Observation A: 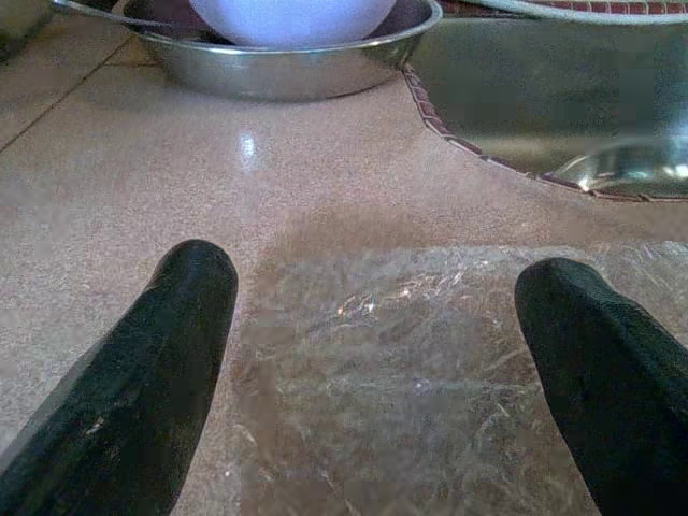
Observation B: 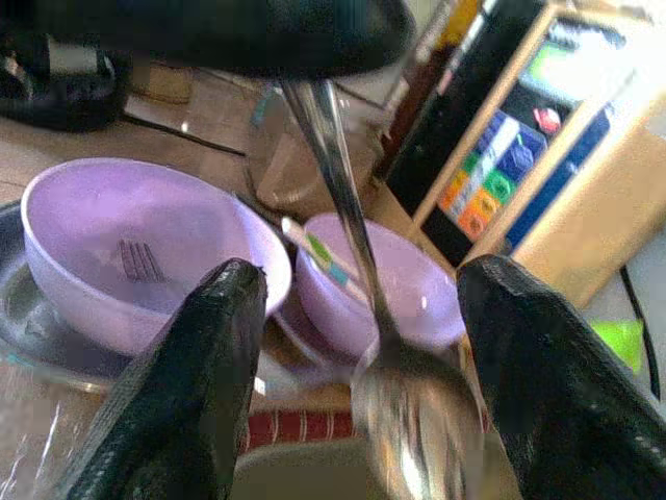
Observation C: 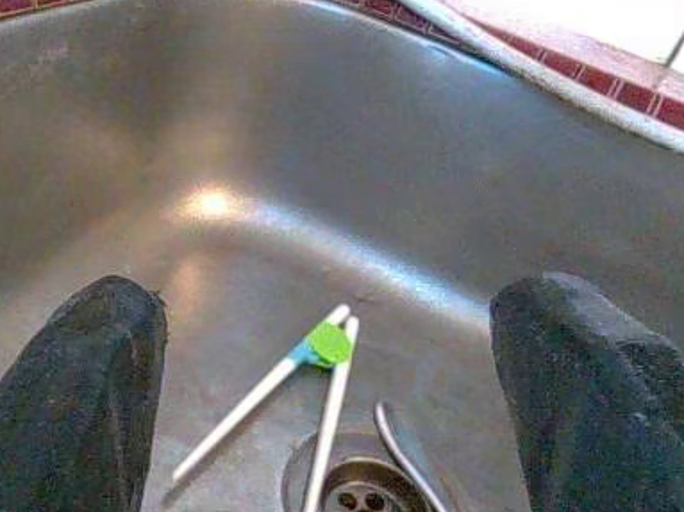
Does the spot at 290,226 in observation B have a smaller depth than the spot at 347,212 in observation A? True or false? false
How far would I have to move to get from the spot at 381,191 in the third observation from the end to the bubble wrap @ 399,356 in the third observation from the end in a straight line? 0.08 m
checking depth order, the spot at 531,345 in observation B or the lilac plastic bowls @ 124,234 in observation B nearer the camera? the spot at 531,345 in observation B
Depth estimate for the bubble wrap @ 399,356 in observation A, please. 0.11 m
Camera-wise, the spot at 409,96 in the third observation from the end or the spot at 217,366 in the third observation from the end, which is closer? the spot at 217,366 in the third observation from the end
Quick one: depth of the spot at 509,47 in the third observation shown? 0.36 m
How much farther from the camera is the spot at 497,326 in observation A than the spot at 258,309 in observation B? 0.02 m
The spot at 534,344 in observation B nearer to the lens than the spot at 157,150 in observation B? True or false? true
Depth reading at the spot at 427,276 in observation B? 0.37 m
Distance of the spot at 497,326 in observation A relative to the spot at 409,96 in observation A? 0.16 m
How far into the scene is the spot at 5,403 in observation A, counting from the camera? 0.10 m
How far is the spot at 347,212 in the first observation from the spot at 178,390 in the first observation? 0.10 m
